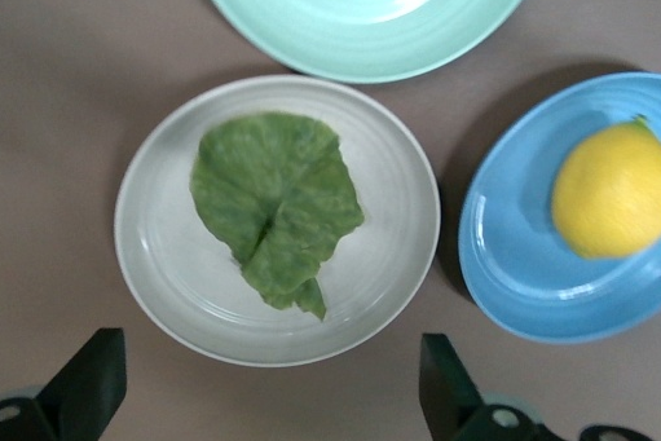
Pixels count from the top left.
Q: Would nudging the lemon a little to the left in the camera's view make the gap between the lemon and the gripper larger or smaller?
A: smaller
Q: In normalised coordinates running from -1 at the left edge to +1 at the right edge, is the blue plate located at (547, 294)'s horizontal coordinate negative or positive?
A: positive
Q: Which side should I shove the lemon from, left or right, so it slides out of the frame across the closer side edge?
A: left
